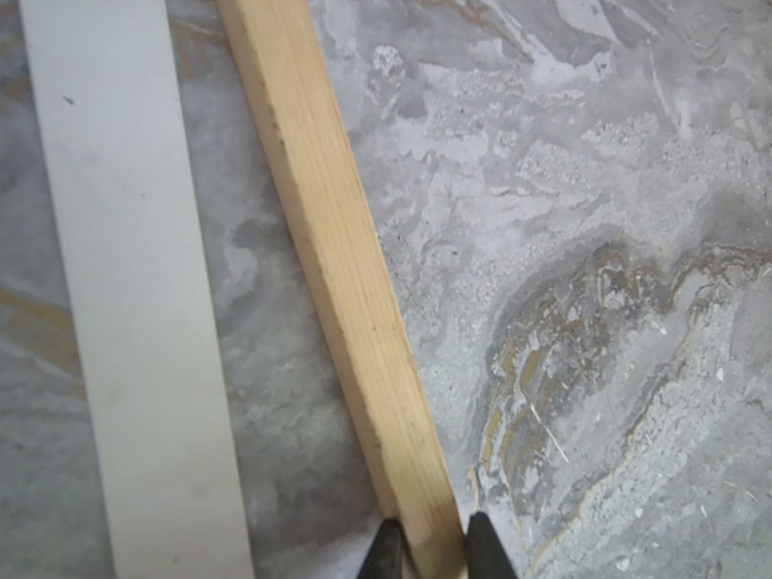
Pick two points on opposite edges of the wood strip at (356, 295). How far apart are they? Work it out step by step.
Actual span: about 1.9 cm
Endpoints: (316, 308), (390, 285)
Apparent span = sqrt((390 - 316)^2 + (308 - 285)^2) = 77 px
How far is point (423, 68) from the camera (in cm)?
11.7
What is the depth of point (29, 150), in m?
0.078
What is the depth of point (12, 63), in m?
0.077
